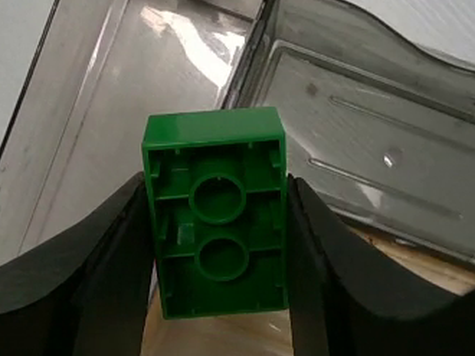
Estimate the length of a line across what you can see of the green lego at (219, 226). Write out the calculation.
Real size ≈ 5.0 cm
Opposite edges: (210, 111), (227, 313)
Apparent size = √((227 − 210)² + (313 − 111)²) = 203 px
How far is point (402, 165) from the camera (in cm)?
27.4
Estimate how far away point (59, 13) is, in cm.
28.3
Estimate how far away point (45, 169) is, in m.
0.28
